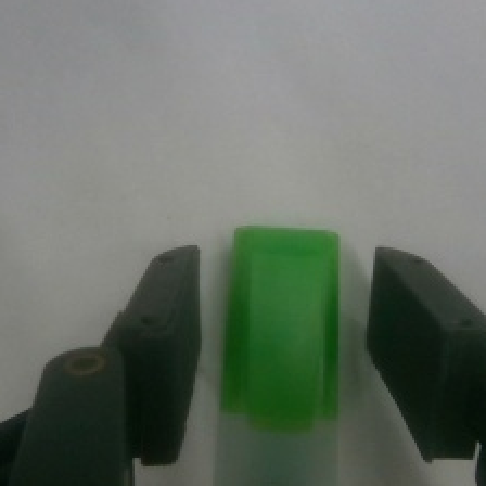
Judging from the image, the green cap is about 4.3 cm long.
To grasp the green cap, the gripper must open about 2.4 cm.
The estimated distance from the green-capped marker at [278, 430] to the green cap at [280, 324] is 2.2 cm.
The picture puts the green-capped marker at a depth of 9.9 cm.
